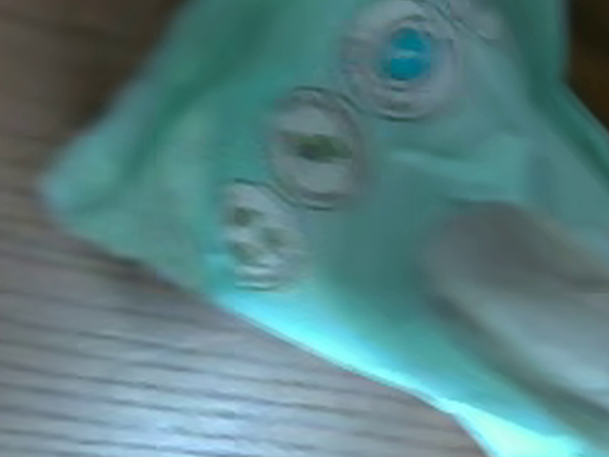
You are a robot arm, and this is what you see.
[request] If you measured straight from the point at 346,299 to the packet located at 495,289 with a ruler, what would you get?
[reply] The vector from the point at 346,299 to the packet located at 495,289 has a length of 1.9 cm.
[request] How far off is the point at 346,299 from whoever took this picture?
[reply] The range from the camera to the point at 346,299 is 10.3 cm.
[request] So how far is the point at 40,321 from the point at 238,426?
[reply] The Euclidean distance from the point at 40,321 to the point at 238,426 measures 3.5 cm.
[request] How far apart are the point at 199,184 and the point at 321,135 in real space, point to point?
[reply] A string stretched from the point at 199,184 to the point at 321,135 would measure 1.7 cm.
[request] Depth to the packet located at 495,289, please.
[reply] From the lens, the packet located at 495,289 is about 9.9 cm away.
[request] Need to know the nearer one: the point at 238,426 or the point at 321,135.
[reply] Between the point at 238,426 and the point at 321,135, the one that comes first in depth is the point at 321,135.
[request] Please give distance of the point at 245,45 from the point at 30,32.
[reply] Straight-line distance, the point at 245,45 to the point at 30,32: 3.3 cm.
